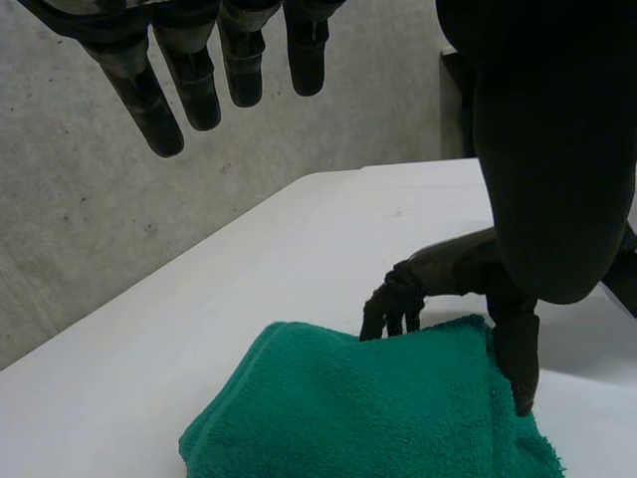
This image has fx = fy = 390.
1. Need the closer of the point at (194, 322) and the point at (462, 254) to the camera. Reply in plain English.
The closer one is the point at (462, 254).
2. Need depth of the point at (375, 60) from the camera. Answer in mm. A rough figure will do. Reply in plain English.
Looks like 1239 mm.
3. How far does the camera sit from the point at (365, 100), in mm? A rough figure will do. Reply in plain English.
Estimated at 1212 mm.
